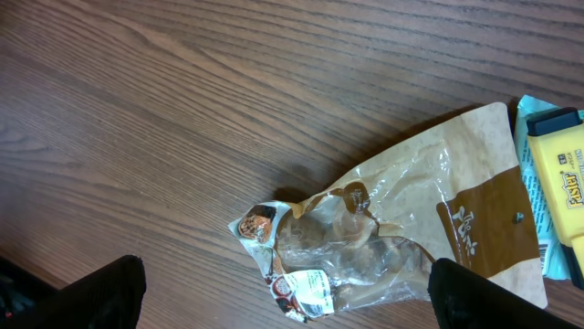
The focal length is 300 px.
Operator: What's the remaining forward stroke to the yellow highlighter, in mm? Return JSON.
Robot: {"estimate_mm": 84}
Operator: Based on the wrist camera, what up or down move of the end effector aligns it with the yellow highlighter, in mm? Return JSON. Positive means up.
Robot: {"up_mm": 22}
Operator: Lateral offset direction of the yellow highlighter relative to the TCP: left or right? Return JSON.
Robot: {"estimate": "right"}
